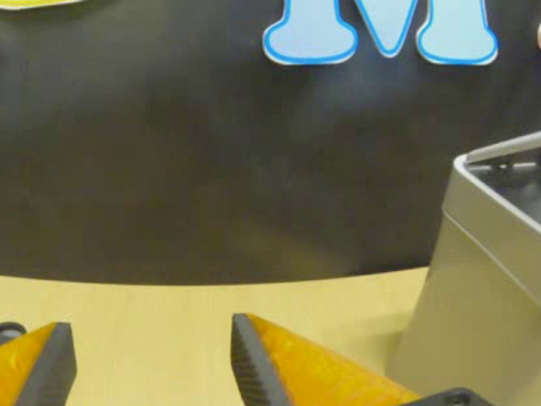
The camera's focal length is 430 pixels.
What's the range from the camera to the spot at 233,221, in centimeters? 58.4 centimeters
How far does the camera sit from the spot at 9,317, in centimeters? 52.2 centimeters
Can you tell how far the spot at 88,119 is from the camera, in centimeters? 48.1 centimeters
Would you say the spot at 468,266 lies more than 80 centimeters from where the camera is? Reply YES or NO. NO
